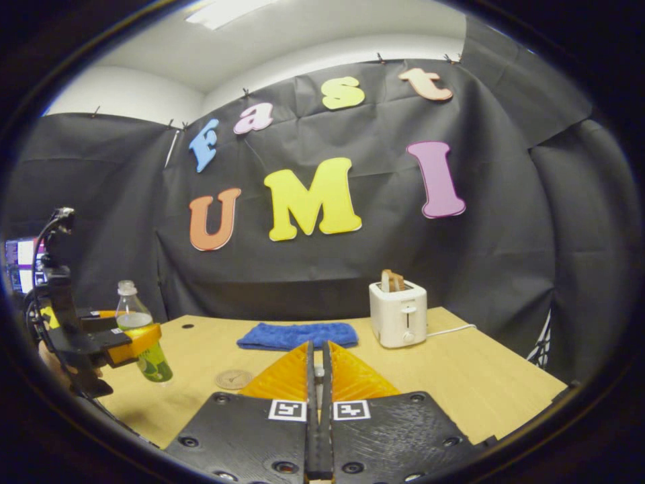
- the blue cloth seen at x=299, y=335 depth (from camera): 557 mm
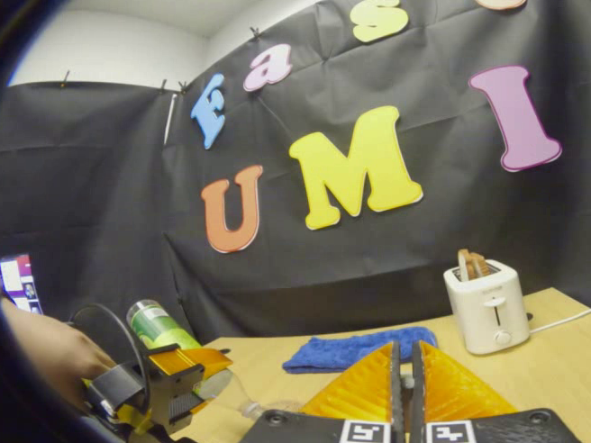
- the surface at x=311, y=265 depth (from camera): 784 mm
